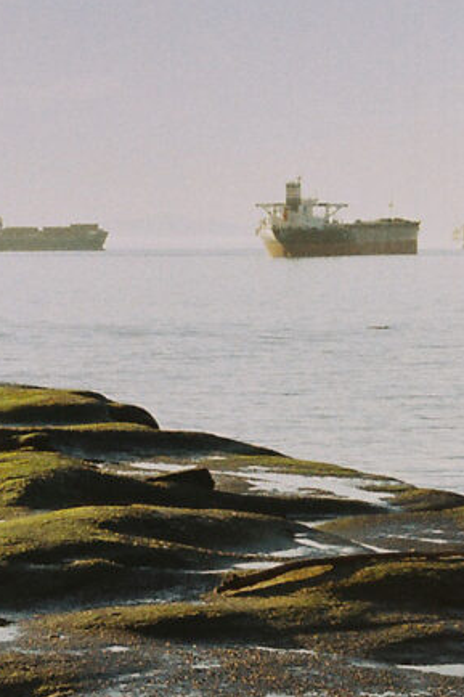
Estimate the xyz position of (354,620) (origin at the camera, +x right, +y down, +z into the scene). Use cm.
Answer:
(164, 365, 2350)

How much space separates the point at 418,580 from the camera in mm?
25154

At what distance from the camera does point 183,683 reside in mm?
20336

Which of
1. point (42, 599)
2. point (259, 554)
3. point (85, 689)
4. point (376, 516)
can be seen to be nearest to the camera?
point (85, 689)

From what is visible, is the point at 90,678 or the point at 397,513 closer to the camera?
the point at 90,678

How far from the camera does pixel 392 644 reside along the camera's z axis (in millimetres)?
22523

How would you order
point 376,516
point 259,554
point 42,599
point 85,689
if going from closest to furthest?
point 85,689 → point 42,599 → point 259,554 → point 376,516

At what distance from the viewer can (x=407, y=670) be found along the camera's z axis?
21.4 meters

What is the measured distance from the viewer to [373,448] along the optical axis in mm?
59251

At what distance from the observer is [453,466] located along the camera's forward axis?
2162 inches

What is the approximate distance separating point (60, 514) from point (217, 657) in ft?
28.3

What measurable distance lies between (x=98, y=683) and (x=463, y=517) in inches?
638

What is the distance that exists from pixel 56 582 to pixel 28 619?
1.81 m

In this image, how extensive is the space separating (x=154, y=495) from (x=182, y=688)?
1443 centimetres

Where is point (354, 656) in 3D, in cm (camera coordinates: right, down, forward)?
(154, 387, 2205)

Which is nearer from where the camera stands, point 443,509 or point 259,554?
point 259,554

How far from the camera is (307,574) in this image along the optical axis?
25.4 metres

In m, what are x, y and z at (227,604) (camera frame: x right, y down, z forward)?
(-0.06, 3.53, 24.12)

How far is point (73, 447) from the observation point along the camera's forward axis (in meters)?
45.3

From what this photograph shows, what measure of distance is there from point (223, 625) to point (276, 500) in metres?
13.6

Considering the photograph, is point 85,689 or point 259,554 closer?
point 85,689

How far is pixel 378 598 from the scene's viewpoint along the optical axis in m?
24.5

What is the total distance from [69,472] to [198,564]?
25.9ft
